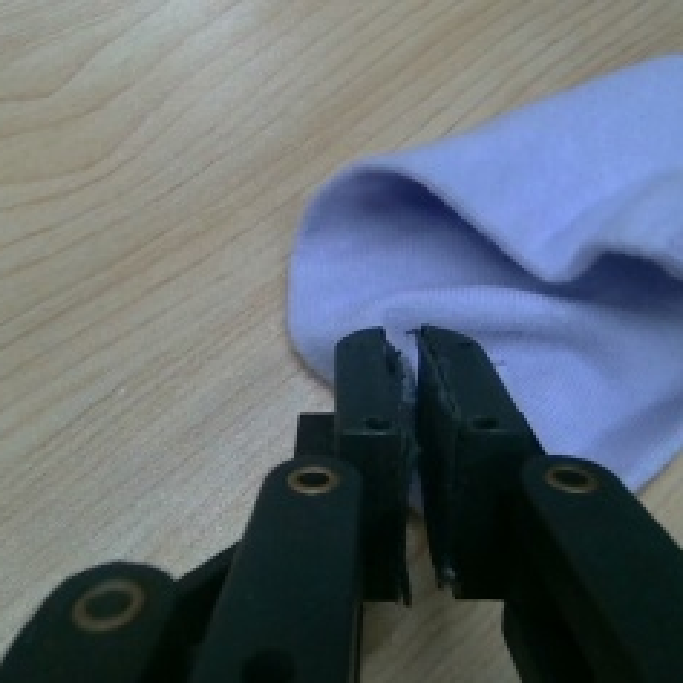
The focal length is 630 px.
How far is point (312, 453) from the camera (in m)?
0.082
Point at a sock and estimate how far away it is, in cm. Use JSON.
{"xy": [543, 234], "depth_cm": 9.9}
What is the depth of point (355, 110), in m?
0.146
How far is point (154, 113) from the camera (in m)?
0.142
